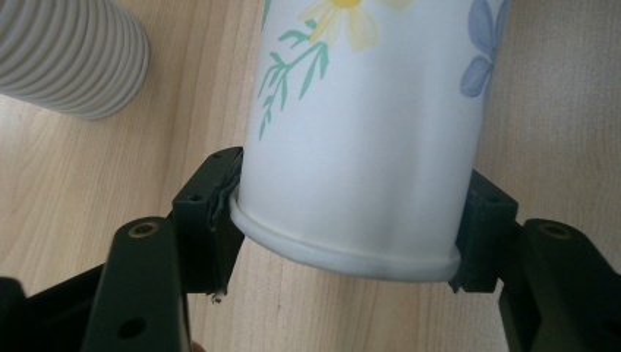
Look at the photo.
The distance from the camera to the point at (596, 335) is 4.7 centimetres.
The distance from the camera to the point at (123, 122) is 18.8 centimetres.
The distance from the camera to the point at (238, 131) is 17.2 centimetres.
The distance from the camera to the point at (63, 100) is 16.4 centimetres.
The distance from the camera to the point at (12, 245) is 19.6 centimetres.
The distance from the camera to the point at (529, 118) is 14.3 centimetres.
